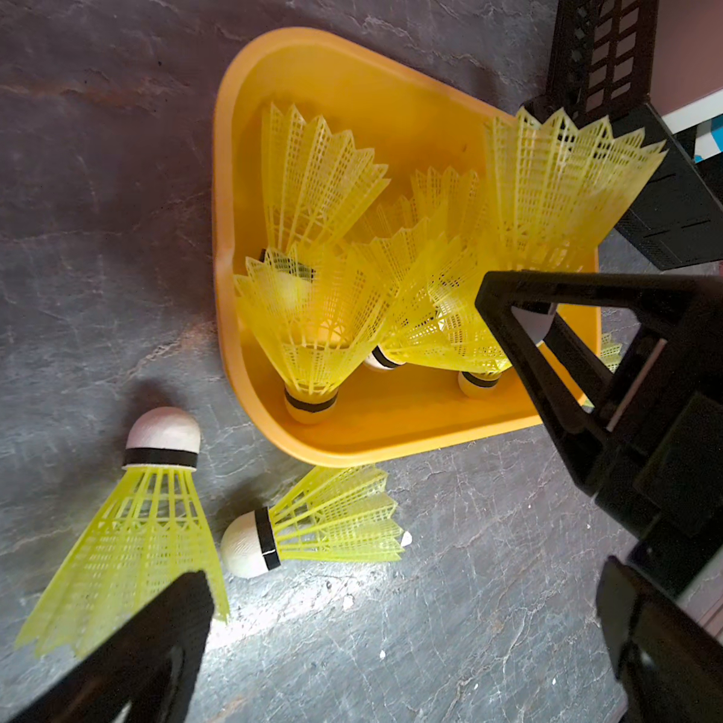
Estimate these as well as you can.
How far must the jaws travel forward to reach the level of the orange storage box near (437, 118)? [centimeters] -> 18.1 centimeters.
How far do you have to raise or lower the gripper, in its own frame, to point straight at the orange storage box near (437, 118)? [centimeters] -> Up 9.7 centimeters.
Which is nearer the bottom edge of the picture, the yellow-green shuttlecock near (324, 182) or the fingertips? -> The fingertips.
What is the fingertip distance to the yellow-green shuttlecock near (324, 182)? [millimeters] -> 150 millimeters.
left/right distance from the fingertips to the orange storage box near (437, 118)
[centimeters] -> Right 1.7 centimeters.
